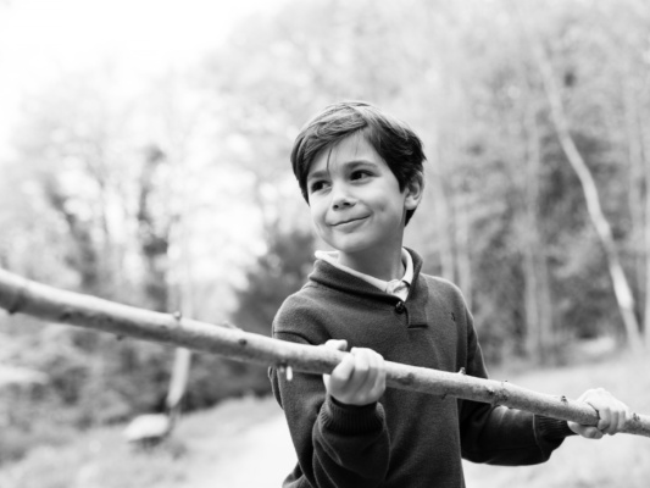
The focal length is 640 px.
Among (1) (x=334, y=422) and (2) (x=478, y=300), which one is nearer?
(1) (x=334, y=422)

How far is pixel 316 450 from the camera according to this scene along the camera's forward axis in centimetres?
156

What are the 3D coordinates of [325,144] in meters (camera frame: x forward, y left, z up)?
(1.85, 0.00, 0.29)

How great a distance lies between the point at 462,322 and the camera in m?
2.14

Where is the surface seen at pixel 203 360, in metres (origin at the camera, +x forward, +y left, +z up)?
(19.89, 3.74, -3.58)

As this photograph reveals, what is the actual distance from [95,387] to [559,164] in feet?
50.6

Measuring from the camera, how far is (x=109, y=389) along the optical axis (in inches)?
723

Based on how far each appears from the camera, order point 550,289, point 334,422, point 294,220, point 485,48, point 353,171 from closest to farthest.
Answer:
1. point 334,422
2. point 353,171
3. point 485,48
4. point 550,289
5. point 294,220

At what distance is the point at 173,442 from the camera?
10.2m

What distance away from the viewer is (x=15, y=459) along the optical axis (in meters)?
14.0

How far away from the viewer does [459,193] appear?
61.1ft

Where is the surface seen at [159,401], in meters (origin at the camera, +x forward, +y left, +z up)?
(19.23, 4.91, -4.68)

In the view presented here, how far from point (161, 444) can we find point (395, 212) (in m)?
9.08

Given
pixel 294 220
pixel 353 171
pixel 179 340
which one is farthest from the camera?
pixel 294 220

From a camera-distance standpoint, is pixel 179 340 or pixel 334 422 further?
pixel 334 422

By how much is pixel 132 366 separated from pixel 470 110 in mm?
12254

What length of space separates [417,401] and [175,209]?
1578 cm

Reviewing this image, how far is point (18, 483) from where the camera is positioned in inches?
343

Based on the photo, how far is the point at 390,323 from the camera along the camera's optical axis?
1.85 m

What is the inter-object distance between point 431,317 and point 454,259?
17484 mm

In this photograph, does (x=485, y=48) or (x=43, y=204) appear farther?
(x=43, y=204)

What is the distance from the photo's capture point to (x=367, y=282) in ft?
6.22

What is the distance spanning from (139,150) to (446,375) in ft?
65.4
